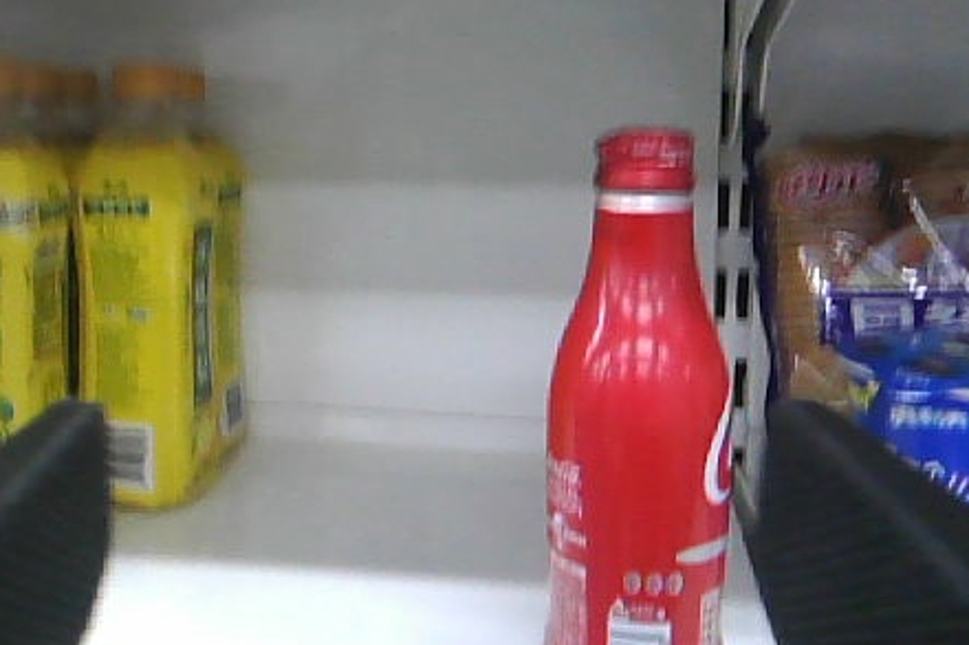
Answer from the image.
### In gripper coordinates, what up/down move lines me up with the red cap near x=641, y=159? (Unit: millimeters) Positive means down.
22

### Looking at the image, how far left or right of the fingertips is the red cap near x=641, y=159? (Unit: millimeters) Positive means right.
58

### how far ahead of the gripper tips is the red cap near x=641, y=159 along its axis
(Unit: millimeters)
182

